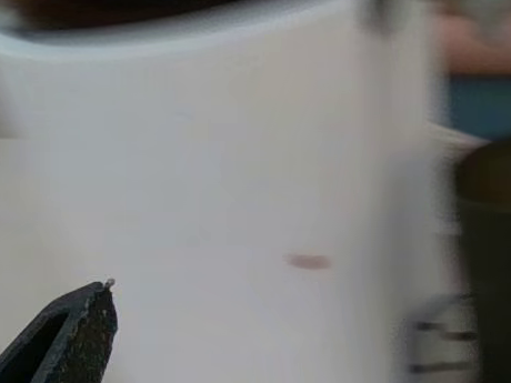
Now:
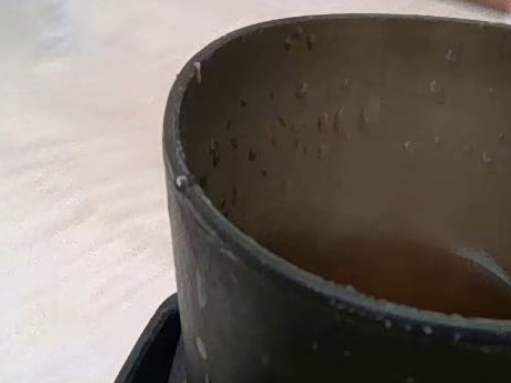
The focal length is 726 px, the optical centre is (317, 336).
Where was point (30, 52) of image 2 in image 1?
out of view
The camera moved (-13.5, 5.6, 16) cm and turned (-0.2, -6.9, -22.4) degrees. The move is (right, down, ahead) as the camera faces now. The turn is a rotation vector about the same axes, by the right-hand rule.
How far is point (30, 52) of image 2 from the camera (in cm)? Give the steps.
Same point in image 1: out of view, so can't triangulate
Depth by eye ≈ 49.4 cm
